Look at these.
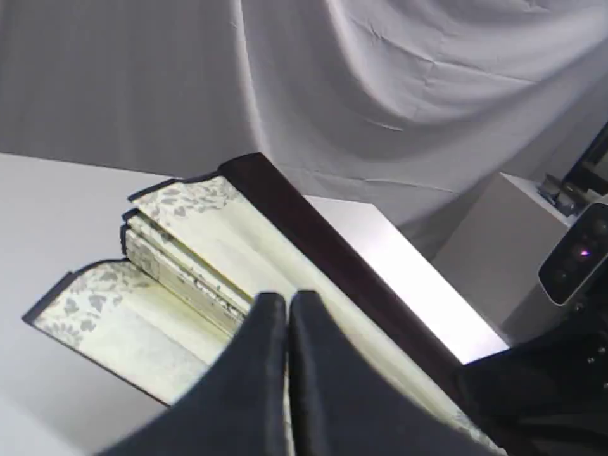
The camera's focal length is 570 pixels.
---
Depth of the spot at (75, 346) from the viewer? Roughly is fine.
10 in.

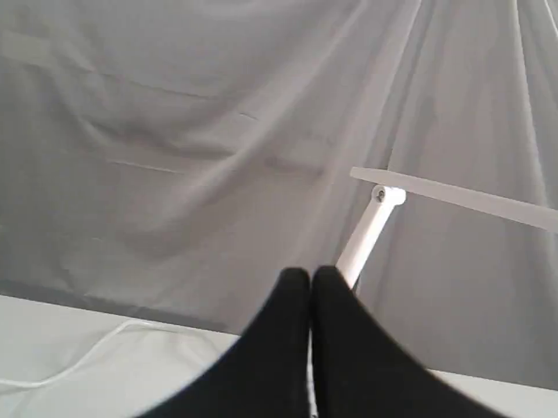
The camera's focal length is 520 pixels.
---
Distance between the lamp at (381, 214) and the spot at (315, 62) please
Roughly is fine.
40 in.

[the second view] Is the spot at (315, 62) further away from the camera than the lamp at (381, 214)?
Yes.

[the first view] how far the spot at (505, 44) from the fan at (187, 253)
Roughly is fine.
67 in.

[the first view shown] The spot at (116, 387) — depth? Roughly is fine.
14 in.

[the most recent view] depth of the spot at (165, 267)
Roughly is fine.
62 in.

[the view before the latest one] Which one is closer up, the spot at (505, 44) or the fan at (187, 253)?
The fan at (187, 253).

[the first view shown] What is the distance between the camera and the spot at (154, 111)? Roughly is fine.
50 in.

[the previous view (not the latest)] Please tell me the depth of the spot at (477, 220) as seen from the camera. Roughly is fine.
87 in.

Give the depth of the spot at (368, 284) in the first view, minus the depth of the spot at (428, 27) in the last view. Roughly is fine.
-43 in.

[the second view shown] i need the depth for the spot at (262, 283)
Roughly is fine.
62 in.

